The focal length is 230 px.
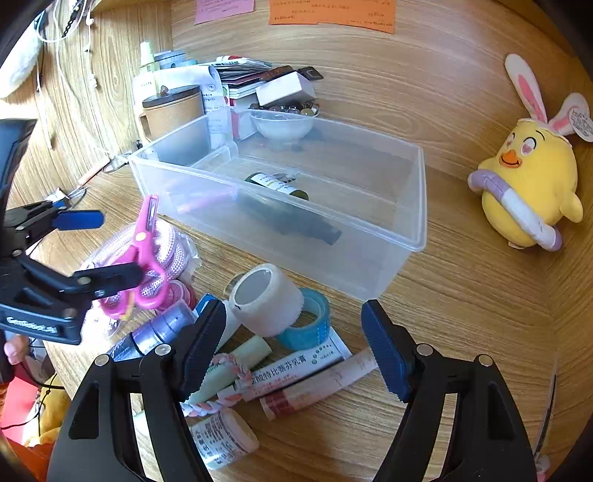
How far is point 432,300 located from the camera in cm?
16.5

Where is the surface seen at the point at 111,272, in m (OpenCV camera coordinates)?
(-0.116, 0.016, 0.113)

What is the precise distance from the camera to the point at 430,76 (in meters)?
0.223

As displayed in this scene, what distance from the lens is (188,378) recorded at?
62mm

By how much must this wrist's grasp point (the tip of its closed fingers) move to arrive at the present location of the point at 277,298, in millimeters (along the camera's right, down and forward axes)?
(-9, -10, -12)

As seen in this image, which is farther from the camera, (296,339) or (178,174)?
(178,174)

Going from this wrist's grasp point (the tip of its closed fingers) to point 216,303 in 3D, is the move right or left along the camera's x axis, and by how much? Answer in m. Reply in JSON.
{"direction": "left", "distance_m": 0.036}

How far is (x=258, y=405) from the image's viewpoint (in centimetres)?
11.6

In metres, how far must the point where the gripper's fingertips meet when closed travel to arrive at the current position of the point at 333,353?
0.039

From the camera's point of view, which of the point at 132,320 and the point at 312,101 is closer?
the point at 132,320

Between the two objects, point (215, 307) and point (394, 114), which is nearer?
point (215, 307)

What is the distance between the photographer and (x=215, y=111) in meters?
0.250

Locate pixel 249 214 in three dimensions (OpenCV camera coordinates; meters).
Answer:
(-0.029, -0.022, 0.153)

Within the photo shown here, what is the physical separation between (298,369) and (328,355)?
0.021 metres

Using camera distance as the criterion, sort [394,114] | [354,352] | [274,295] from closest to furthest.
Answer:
[274,295]
[354,352]
[394,114]

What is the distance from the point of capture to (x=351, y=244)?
0.130 metres

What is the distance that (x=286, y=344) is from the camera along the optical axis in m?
0.135

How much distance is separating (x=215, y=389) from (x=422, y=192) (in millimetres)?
184

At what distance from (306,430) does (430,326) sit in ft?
0.393

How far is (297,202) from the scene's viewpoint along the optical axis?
0.126m

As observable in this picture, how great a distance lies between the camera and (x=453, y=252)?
0.658 ft

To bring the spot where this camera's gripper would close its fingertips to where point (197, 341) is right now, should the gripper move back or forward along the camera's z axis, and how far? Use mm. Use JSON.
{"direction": "back", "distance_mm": 54}

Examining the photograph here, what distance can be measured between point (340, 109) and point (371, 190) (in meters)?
0.176

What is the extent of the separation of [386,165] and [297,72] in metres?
0.203

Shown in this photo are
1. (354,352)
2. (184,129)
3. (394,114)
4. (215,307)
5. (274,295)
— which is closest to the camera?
(215,307)

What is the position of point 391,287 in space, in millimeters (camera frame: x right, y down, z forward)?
(82, 34, 175)

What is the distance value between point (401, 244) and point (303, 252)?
0.069 m
